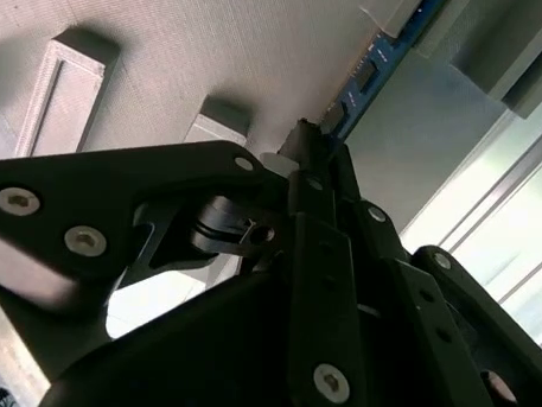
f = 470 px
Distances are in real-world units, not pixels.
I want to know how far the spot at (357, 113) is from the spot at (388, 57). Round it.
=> About 2 centimetres
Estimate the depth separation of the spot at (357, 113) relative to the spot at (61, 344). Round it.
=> About 7 centimetres
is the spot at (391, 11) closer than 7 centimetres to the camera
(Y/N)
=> N
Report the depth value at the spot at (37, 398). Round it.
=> About 6 centimetres
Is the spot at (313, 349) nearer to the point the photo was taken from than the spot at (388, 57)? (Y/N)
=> Y
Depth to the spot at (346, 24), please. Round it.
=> About 14 centimetres
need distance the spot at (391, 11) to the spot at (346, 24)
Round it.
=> About 2 centimetres
